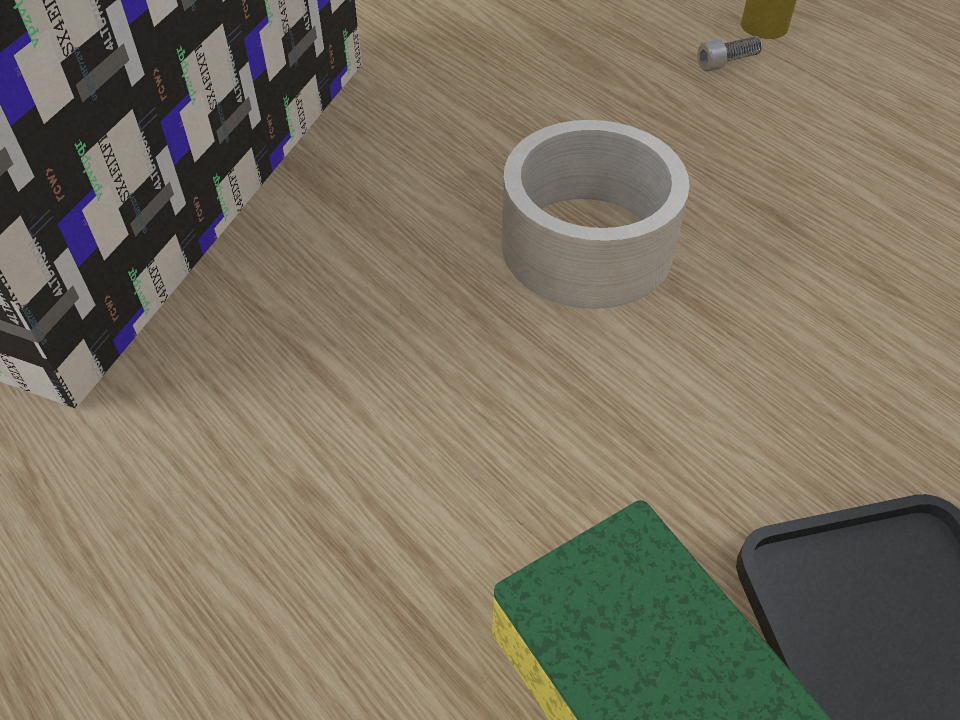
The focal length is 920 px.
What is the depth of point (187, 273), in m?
0.484
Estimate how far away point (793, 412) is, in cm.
43.0
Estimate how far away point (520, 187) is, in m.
0.457
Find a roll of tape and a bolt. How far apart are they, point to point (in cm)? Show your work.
Roll of tape: at (598, 175), depth ≈ 50.9 cm
Bolt: at (726, 52), depth ≈ 59.1 cm
Offset across the image ≈ 13.4 cm
Depth offset = 59.1 - 50.9 = 8.2 cm
Distance = √(offset across the image² + depth offset²) = √(13.4² + 8.2²) = 15.7 cm
